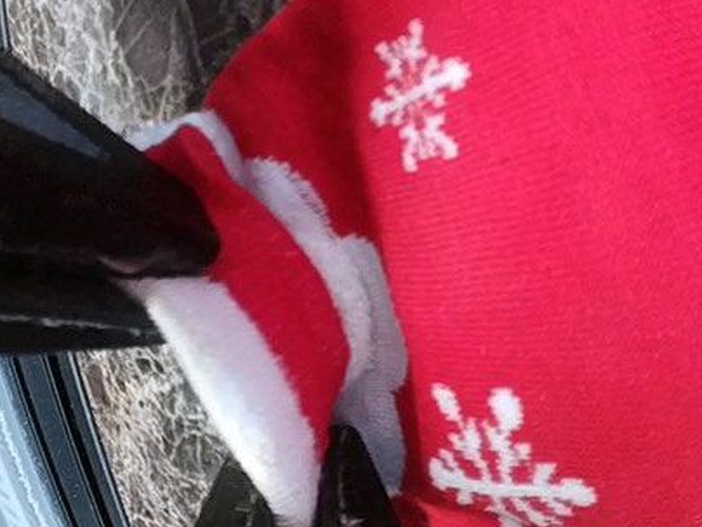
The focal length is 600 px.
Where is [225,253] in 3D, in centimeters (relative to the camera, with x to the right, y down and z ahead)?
(-1.4, -0.1, 6.6)

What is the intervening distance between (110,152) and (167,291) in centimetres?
1.6

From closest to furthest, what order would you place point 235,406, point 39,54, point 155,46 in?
point 235,406, point 155,46, point 39,54

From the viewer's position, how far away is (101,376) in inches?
5.24

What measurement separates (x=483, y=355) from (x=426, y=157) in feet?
0.077

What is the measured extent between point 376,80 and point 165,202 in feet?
0.090

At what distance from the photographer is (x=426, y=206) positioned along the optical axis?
66 millimetres

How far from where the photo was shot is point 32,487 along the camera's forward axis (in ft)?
0.629

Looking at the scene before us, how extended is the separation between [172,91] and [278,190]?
33 mm

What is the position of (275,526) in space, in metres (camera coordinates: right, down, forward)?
(-0.009, 0.031, 0.066)

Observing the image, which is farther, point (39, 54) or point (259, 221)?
point (39, 54)

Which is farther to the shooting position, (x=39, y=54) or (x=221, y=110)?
(x=39, y=54)

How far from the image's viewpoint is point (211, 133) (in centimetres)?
7.5

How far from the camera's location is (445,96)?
0.202 ft

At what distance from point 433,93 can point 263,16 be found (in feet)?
0.098

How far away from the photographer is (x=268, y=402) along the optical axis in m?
0.063

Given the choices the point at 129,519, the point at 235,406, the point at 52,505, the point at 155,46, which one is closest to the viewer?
the point at 235,406

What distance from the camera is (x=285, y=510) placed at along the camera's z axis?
65 mm

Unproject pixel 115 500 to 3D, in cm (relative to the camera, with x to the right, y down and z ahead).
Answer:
(-6.7, 6.9, 15.3)

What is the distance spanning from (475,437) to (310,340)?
0.079 feet

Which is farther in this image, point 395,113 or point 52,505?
point 52,505

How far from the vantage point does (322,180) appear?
0.238 feet

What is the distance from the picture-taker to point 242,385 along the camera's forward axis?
6.2cm
